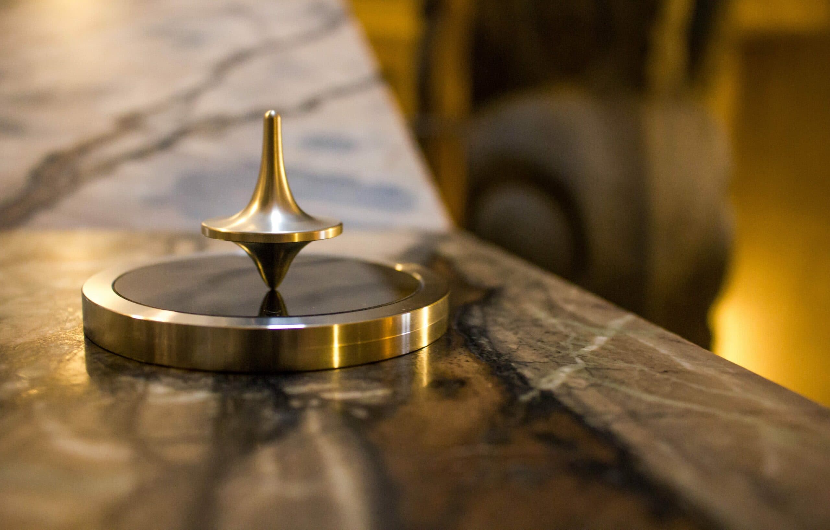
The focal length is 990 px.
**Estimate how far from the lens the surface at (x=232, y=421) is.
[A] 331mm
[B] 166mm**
B

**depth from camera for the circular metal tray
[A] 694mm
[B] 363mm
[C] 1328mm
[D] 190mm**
D

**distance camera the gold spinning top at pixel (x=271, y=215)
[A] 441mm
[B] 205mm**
B

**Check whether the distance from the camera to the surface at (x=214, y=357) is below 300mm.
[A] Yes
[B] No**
A

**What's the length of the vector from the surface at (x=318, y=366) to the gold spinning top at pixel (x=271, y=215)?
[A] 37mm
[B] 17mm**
A

